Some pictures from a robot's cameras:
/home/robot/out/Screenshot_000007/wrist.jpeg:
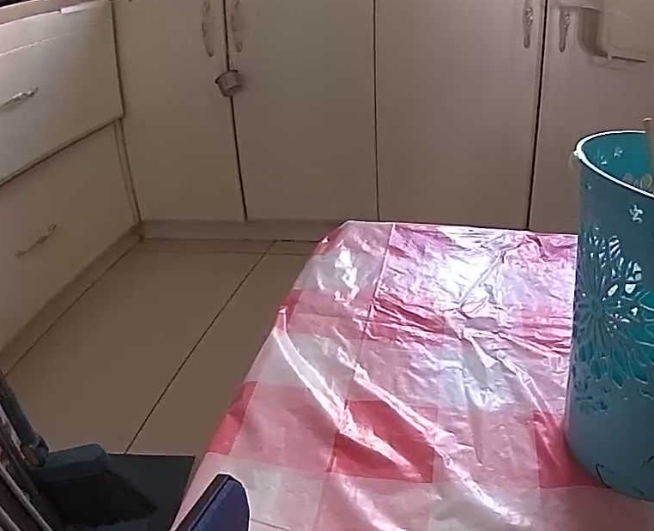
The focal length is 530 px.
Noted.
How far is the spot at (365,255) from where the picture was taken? Its depth is about 45.0cm.
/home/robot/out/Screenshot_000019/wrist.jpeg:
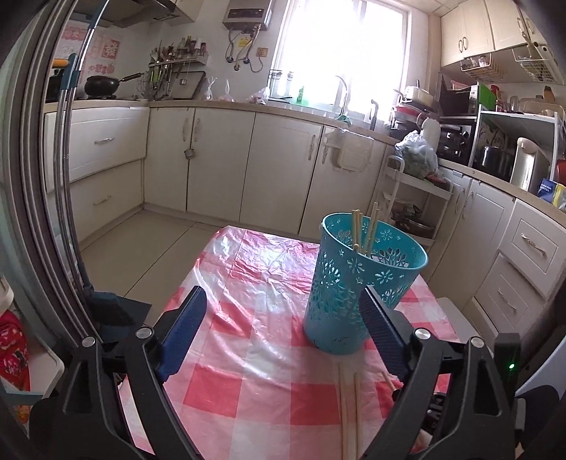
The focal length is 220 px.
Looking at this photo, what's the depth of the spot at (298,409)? The camera is 17.2cm from the spot at (298,409).
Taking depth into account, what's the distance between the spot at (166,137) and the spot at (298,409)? 141.4cm
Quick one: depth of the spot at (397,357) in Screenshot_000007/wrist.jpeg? It's roughly 33.3cm from the lens.
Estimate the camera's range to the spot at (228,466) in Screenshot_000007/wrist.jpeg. Somewhere near 26.5cm.
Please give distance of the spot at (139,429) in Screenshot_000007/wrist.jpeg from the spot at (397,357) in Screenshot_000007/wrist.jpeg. Estimated: 73.2cm.
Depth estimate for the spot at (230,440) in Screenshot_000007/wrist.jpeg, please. 28.0cm or so.
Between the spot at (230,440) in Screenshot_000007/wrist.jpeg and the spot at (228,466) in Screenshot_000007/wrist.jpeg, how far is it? It's about 1.8cm.
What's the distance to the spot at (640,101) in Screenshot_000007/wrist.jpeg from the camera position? It's about 97.2cm away.
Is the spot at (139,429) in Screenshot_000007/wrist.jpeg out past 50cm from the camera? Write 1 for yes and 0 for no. 1
